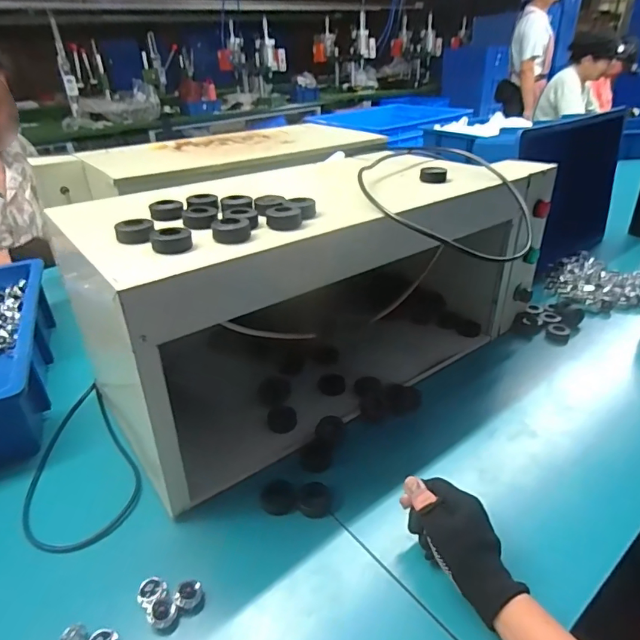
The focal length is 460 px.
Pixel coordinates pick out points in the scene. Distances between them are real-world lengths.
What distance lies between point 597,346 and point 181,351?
728 mm

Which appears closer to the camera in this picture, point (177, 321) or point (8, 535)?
point (177, 321)

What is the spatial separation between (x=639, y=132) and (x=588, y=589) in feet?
8.43

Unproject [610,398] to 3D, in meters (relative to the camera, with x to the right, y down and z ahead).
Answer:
(0.434, 0.116, 0.686)

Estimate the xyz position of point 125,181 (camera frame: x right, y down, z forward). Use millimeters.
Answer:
(-320, -228, 758)

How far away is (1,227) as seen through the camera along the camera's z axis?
51.40 inches

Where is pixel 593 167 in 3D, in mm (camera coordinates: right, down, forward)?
(729, -407, 1230)

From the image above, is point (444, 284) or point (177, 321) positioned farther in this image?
point (444, 284)

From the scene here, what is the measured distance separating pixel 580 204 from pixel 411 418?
98.4 centimetres

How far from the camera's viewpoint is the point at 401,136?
1.94 metres

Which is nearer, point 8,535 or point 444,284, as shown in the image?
point 8,535

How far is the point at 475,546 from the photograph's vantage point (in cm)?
41.0

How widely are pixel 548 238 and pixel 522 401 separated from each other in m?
0.81

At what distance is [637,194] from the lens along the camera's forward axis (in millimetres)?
1241

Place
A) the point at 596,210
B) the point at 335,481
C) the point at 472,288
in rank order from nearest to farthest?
the point at 335,481, the point at 472,288, the point at 596,210

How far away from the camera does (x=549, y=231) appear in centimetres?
131.9

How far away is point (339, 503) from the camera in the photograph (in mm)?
517

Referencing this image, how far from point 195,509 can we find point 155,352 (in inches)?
8.10

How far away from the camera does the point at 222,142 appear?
1.08 meters

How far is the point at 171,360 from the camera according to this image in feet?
2.54

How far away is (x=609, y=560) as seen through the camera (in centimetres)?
44.6

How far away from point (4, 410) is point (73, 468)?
111mm

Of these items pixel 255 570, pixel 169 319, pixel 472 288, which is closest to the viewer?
pixel 169 319
